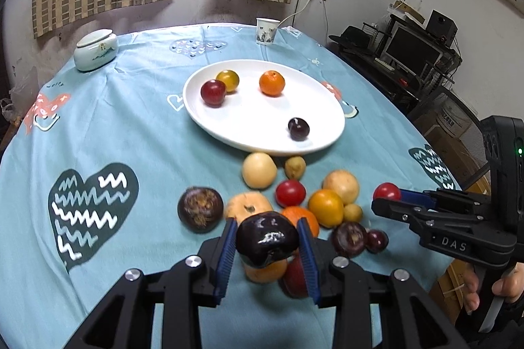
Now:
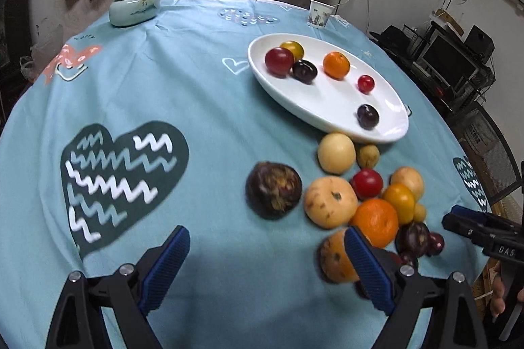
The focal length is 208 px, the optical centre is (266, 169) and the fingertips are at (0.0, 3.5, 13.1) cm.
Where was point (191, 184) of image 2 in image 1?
[139, 209]
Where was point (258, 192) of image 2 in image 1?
[184, 212]
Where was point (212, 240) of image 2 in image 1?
[155, 251]
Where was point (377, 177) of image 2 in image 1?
[298, 186]
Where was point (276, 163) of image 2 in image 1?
[200, 187]
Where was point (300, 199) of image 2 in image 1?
[223, 214]
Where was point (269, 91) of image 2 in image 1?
[199, 124]
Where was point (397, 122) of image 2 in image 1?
[330, 128]
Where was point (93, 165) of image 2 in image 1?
[72, 203]
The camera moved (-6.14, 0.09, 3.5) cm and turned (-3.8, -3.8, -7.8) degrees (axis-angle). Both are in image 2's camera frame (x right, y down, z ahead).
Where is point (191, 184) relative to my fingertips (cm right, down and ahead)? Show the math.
Same point in image 1: (139, 209)
Lens distortion: too large to triangulate
Depth by eye ≈ 15.9 cm
Right of the camera ≈ -6.0 cm
Down from the camera ≈ 1.1 cm
From the fingertips = (right, down, depth) - fingertips = (-6.0, 1.1, 15.9) - (0.0, 3.5, 13.1) = (-6.0, -2.4, 2.8) cm
If I closed now, would that point be between the fingertips? no
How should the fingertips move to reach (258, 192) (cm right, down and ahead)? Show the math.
Same point in image 1: (184, 212)
Lens distortion: too large to triangulate
Depth by eye ≈ 14.9 cm
Right of the camera = (x - centre x) * depth / focal length = (258 - 266) * 14.9 / 208 = -0.6 cm
Down from the camera = (y - centre y) * depth / focal length = (192 - 169) * 14.9 / 208 = 1.6 cm
From the fingertips = (right, down, depth) - fingertips = (-0.6, 1.6, 14.9) - (0.0, 3.5, 13.1) = (-0.6, -1.9, 1.8) cm
If I closed now, would that point be between the fingertips? no
